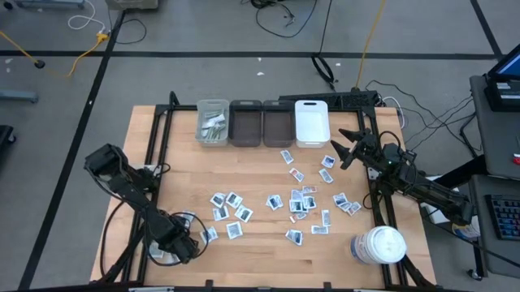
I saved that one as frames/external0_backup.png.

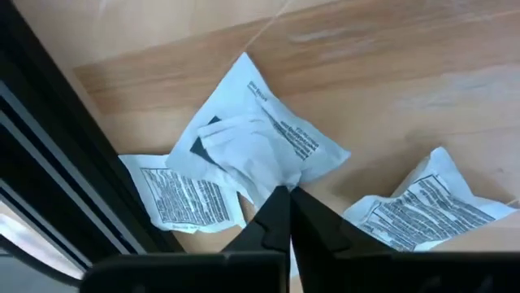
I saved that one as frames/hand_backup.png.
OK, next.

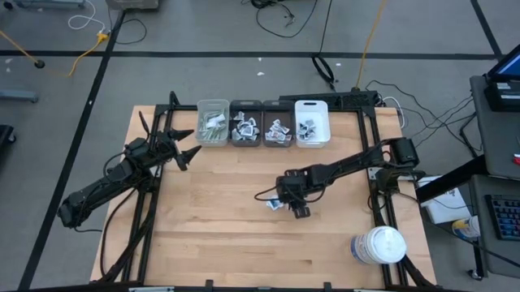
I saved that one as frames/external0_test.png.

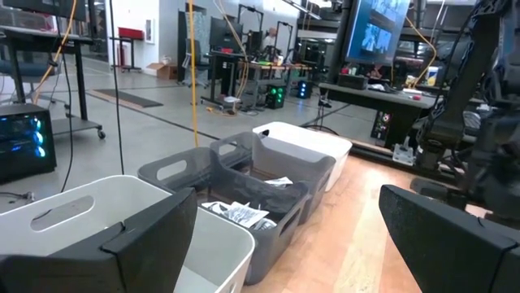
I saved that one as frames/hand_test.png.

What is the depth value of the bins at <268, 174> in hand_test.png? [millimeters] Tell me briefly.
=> About 538 millimetres.
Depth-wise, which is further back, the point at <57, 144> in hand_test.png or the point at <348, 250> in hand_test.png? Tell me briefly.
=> It would be the point at <57, 144> in hand_test.png.
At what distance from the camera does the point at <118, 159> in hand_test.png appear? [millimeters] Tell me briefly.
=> I'd say 1950 millimetres.
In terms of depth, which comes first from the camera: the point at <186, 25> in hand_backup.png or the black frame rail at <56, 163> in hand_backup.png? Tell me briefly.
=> It's the point at <186, 25> in hand_backup.png.
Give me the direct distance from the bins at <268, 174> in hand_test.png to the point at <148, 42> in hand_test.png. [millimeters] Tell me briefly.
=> They're about 4878 millimetres apart.
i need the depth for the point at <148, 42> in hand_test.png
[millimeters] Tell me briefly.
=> About 4553 millimetres.
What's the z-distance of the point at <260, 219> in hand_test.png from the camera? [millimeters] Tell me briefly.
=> 331 millimetres or so.
